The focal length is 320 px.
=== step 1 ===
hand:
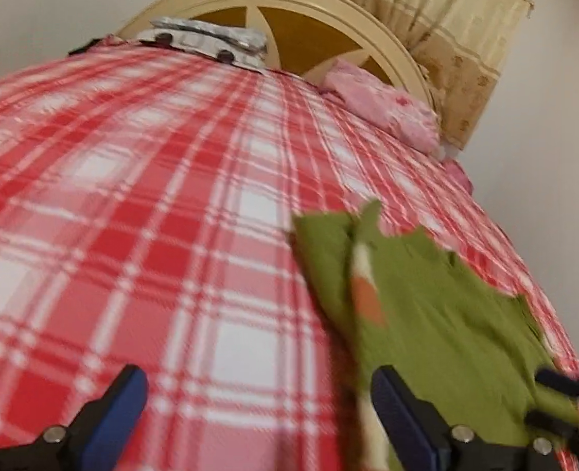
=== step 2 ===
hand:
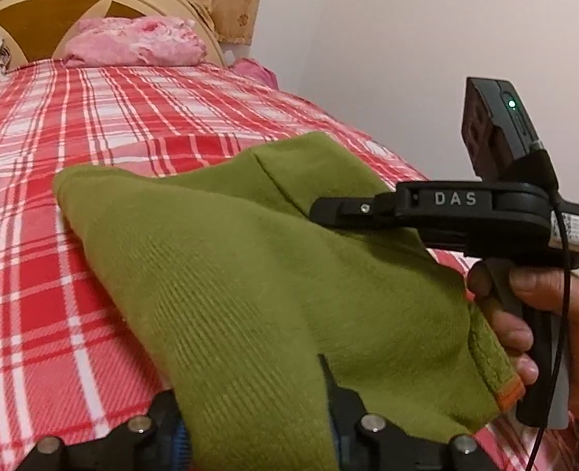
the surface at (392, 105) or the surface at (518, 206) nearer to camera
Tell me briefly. I'd say the surface at (518, 206).
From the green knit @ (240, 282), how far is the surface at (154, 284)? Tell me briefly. Around 0.032m.
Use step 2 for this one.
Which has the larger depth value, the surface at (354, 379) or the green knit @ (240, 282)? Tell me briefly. Looks like the surface at (354, 379).
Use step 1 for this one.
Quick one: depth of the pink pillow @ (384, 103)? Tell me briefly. Looks like 1.248m.
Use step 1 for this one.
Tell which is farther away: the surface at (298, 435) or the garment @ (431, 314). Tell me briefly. The garment @ (431, 314).
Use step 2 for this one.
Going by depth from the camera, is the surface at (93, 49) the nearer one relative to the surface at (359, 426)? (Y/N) N
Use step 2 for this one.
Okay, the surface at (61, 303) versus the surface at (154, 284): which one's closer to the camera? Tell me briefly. The surface at (154, 284) is closest.
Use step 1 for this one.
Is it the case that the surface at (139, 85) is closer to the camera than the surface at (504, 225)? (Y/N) Y
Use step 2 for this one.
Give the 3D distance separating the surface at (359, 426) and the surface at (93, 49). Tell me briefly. Roughly 1.316m.
